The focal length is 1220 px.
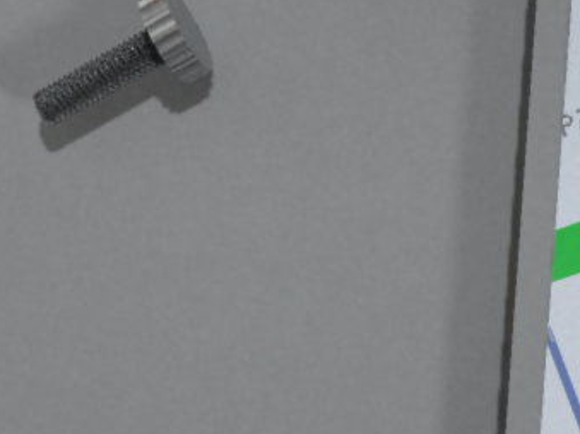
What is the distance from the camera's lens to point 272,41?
9.55 inches

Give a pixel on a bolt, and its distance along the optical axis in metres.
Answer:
(132, 58), 0.236 metres

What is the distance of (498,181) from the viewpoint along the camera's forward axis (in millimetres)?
231

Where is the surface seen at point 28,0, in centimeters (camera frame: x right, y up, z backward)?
(-5.5, 4.6, -25.6)

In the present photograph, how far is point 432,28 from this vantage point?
235 millimetres

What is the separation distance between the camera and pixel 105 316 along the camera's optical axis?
24.8 cm

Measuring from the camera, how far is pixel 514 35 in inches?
9.12

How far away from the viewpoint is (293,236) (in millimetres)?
240

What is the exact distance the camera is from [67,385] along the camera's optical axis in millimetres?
250

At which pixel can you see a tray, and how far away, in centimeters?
(112, 257), 24.9 centimeters

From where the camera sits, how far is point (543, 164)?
8.69 inches
